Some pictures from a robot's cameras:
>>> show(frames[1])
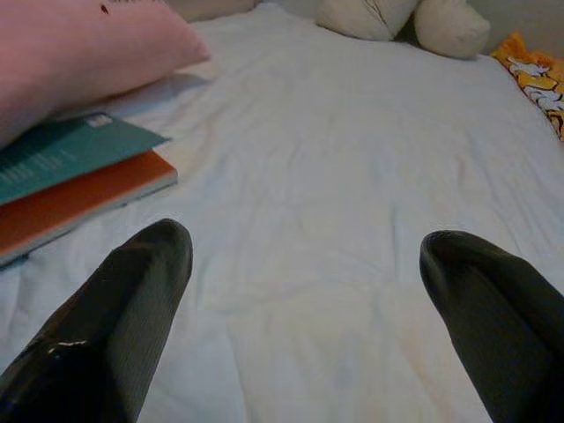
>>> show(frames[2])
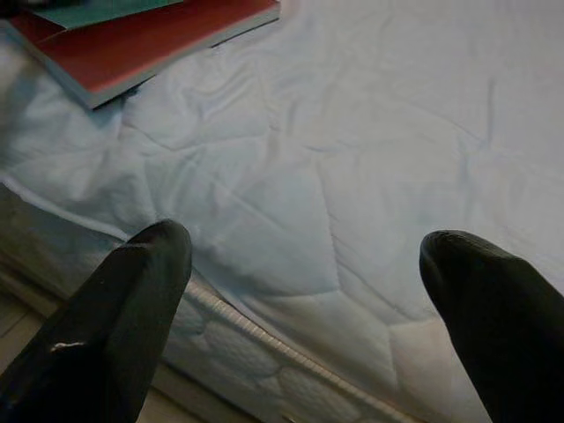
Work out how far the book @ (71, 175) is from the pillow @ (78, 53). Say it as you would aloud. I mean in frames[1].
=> one hundred thirty-four millimetres
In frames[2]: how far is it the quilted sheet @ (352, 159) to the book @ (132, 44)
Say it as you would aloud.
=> one hundred eighty-five millimetres
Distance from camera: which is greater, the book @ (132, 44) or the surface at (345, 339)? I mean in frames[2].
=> the book @ (132, 44)
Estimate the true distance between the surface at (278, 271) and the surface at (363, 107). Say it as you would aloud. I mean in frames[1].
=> three hundred eighty-eight millimetres
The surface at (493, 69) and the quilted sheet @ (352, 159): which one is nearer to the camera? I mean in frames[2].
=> the quilted sheet @ (352, 159)
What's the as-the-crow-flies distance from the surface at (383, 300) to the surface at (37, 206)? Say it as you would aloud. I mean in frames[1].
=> two hundred seventy-four millimetres
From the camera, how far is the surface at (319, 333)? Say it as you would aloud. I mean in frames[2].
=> two hundred thirty-two millimetres
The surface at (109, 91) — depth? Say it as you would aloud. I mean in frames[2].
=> two hundred fifty millimetres
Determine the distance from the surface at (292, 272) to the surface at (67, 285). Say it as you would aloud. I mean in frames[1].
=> one hundred fifty-seven millimetres
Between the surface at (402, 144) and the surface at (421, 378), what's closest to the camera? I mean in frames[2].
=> the surface at (421, 378)
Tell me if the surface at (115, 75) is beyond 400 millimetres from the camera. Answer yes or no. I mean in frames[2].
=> no
